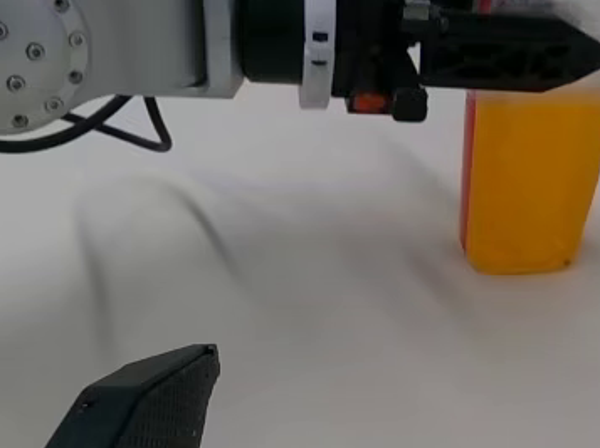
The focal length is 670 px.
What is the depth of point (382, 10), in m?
0.23
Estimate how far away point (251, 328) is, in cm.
29.0
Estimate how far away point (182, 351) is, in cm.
9.7
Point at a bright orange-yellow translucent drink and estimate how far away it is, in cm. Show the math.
Position in the image: (535, 146)
Endpoints: (464, 176), (596, 183)
Span in pixels = √((596 − 464)² + (183 − 176)²) = 132 px
True span ≈ 5.9 cm
Distance = focal length × true span ÷ span in pixels = 670 × 5.9 ÷ 132 = 29.9 cm
